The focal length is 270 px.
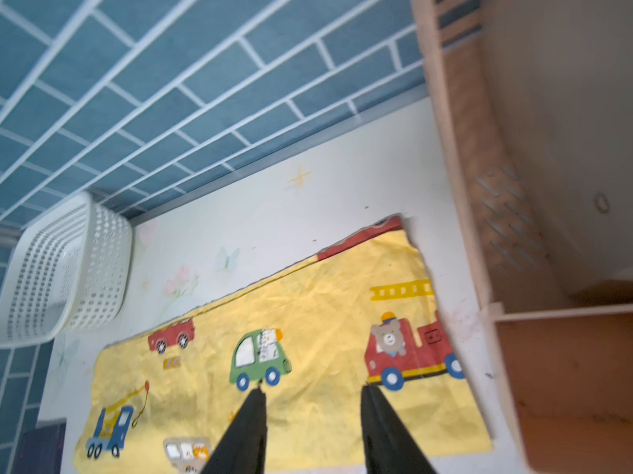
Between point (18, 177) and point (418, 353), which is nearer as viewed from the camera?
point (418, 353)

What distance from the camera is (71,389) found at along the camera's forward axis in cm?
48.3

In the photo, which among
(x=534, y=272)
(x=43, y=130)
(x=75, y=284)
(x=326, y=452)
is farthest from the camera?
(x=75, y=284)

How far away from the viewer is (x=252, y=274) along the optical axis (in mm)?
352

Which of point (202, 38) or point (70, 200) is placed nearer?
point (202, 38)

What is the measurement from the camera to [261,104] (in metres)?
0.334

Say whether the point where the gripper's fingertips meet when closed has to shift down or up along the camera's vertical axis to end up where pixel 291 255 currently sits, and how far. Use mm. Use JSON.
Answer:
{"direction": "up", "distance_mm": 31}

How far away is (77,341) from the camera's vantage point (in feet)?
1.695

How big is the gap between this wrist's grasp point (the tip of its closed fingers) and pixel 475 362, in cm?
18.5

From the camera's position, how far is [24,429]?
1.756 ft

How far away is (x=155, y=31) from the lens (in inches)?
9.75

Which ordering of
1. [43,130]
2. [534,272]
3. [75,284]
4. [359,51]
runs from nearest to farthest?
1. [534,272]
2. [359,51]
3. [43,130]
4. [75,284]

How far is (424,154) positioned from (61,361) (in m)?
0.764

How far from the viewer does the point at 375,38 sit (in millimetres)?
269

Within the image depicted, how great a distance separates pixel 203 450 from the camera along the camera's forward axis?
310 millimetres

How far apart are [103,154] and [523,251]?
533 mm

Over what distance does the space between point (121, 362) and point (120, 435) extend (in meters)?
0.101

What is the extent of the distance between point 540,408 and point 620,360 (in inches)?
2.17

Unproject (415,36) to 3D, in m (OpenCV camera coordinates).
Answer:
(0.098, -0.187, 0.275)

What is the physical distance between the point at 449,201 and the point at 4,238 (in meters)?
0.863

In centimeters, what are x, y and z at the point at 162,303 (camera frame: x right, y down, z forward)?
(-25.4, 10.3, 42.4)

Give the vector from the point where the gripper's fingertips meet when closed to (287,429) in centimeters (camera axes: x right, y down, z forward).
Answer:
(-2.6, 13.3, 17.6)

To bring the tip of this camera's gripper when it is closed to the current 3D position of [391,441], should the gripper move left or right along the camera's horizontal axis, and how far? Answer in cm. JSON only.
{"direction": "right", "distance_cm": 2.3}

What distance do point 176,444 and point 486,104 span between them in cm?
51.1

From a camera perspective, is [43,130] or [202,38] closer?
[202,38]

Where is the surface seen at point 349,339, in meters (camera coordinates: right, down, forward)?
(0.032, 0.097, 0.267)

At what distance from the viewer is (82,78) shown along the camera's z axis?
28.3 centimetres
